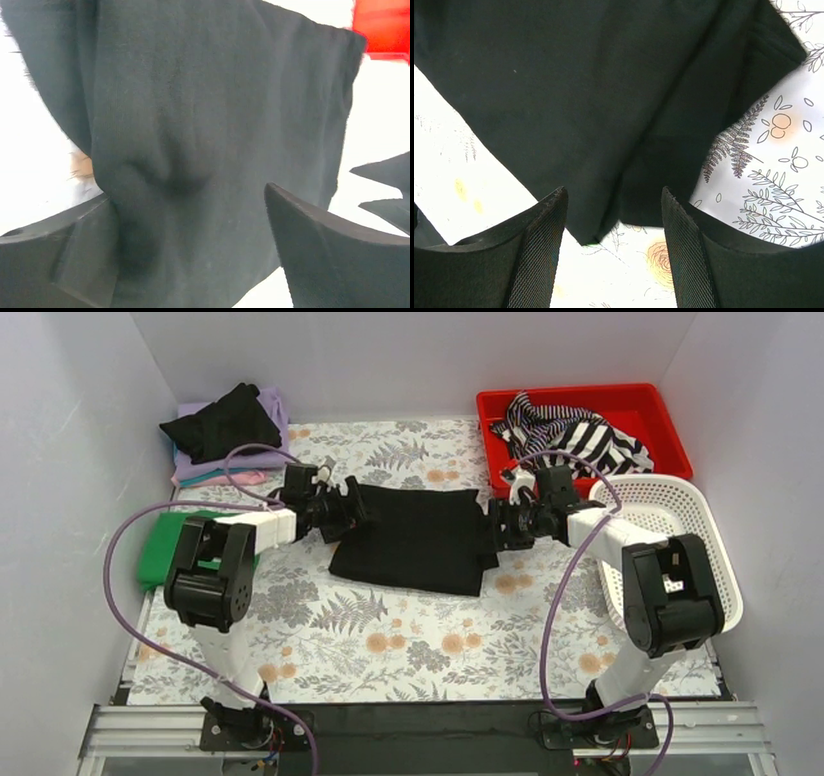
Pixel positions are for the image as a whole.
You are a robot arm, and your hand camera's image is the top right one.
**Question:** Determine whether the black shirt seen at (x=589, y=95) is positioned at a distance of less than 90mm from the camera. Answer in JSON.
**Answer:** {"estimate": false}

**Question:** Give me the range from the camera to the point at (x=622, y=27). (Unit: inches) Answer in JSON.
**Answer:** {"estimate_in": 6.8}

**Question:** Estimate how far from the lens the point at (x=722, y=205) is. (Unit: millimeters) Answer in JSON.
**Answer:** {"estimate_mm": 168}

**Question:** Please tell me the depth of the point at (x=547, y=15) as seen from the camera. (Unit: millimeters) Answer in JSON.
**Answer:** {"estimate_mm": 206}

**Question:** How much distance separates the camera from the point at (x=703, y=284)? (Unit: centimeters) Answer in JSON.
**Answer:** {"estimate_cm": 7.6}

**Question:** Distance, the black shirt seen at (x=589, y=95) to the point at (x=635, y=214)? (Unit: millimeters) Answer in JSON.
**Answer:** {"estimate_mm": 96}

